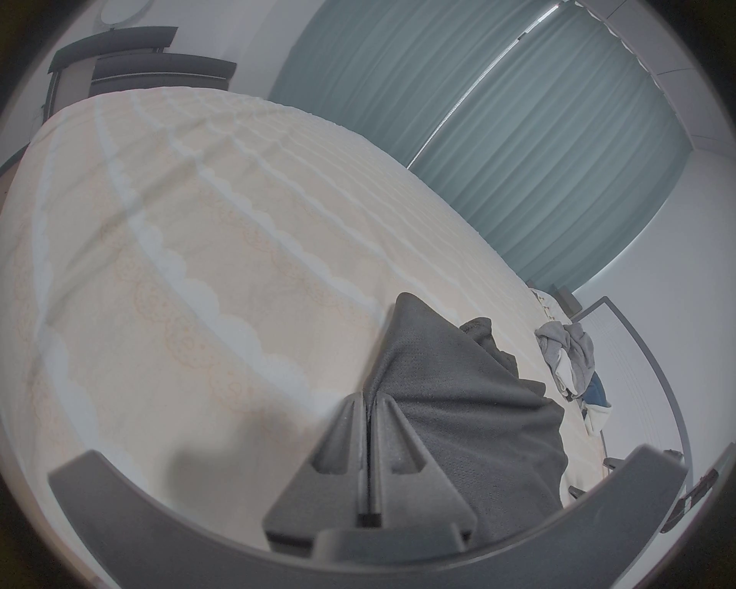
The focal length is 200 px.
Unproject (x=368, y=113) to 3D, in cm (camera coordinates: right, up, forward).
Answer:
(1.5, 137.1, 117.6)

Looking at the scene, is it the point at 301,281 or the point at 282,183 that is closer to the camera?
the point at 301,281

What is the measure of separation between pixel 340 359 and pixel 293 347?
27 millimetres

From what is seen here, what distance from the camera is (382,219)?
267mm

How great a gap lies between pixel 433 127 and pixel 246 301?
5.345 ft

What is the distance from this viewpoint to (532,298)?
35.60 inches

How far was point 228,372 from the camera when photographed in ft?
0.234

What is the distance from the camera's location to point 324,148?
1.161 ft

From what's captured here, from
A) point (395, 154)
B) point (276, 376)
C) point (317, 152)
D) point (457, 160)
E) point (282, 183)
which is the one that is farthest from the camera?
point (395, 154)

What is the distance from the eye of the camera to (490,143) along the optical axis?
3.302 feet

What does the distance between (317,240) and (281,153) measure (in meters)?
0.186

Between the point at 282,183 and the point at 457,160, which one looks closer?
the point at 282,183

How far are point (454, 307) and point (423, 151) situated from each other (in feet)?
4.796

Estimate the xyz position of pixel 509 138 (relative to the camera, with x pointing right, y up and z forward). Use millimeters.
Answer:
(957, 1054, 930)

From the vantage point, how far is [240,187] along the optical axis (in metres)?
0.146

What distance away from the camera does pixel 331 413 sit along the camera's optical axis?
0.283 ft

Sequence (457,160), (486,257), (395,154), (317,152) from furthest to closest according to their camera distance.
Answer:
1. (395,154)
2. (457,160)
3. (486,257)
4. (317,152)

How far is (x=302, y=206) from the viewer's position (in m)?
0.180

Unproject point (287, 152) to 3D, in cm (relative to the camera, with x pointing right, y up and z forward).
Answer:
(-11.6, 20.8, 24.1)

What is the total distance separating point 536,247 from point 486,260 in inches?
44.13

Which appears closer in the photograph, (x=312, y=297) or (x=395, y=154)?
(x=312, y=297)

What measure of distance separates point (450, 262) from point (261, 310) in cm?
31.0

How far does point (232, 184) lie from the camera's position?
142 mm
